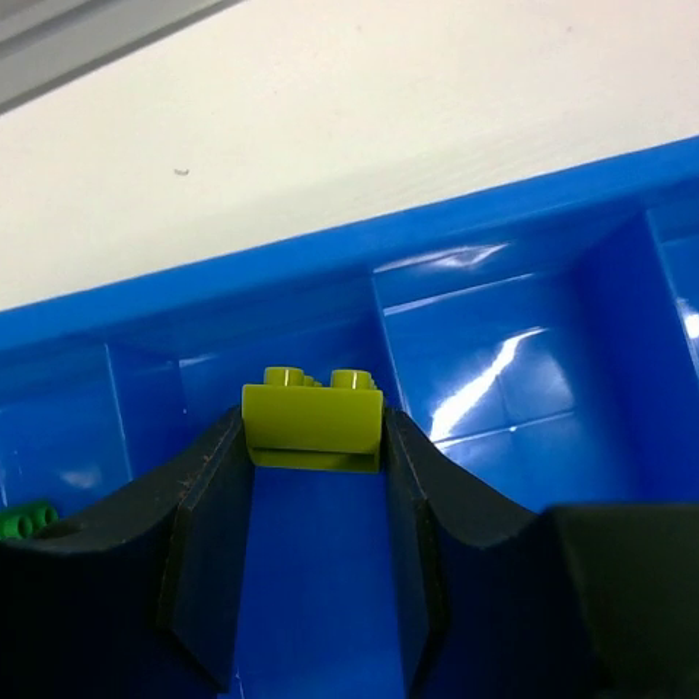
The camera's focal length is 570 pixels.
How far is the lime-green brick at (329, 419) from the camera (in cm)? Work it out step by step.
Physical span: about 3.1 cm
Edge pixels: (243, 416), (381, 422)
Span in the image = sqrt((381 - 243)^2 + (422 - 416)^2) = 138 px
Distance = focal length * physical span / span in the image = 570 * 3.1 / 138 = 12.8 cm
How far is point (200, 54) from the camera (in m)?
0.244
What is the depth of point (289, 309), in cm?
18.5
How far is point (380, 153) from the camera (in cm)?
23.3
